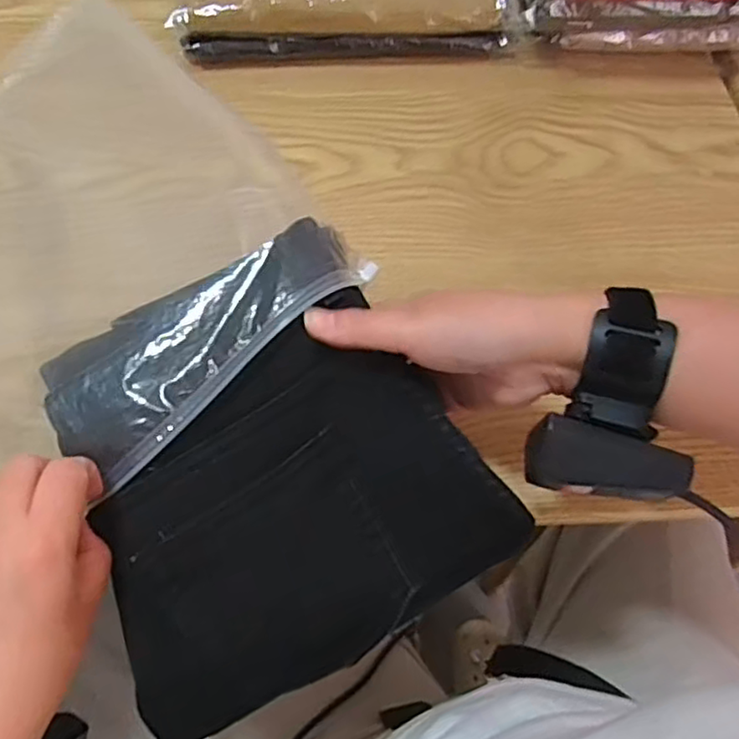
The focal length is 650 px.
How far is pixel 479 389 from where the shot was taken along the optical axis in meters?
0.349

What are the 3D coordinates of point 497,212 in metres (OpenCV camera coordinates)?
(0.097, -0.119, 0.486)

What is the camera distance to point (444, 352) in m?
0.313

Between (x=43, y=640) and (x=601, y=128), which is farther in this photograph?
(x=601, y=128)

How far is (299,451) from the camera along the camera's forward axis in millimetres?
332

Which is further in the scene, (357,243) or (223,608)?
(357,243)

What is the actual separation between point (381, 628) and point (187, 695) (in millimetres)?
97

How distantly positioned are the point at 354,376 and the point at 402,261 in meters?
0.162

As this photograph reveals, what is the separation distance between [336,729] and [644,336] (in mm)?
389

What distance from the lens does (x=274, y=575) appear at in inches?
12.79

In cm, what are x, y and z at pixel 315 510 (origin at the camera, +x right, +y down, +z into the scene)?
(-2.7, 7.0, 32.8)

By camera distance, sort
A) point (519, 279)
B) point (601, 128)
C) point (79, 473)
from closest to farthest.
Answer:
1. point (79, 473)
2. point (519, 279)
3. point (601, 128)

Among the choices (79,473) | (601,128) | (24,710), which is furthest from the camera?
(601,128)

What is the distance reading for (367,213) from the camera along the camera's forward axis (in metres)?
0.483

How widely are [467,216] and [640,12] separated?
0.743 feet

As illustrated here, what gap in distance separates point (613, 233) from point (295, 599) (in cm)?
34.9

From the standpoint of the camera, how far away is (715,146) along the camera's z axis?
0.524 meters

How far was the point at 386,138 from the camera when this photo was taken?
20.07 inches

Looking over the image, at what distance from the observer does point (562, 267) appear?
1.545ft

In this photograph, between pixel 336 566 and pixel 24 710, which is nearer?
pixel 24 710

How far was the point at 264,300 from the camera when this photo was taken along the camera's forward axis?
345 millimetres

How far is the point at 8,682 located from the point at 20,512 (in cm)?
6.5

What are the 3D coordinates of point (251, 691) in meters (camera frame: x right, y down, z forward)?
(-0.056, 0.152, 0.317)
